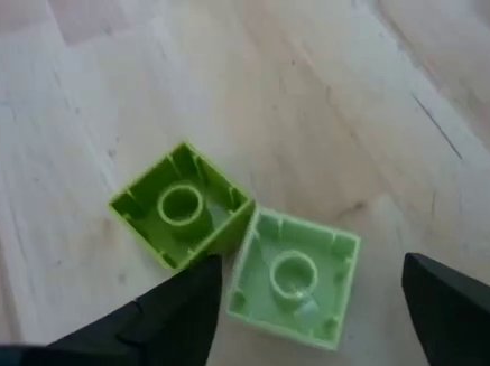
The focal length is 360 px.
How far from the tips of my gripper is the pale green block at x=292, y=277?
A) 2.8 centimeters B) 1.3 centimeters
B) 1.3 centimeters
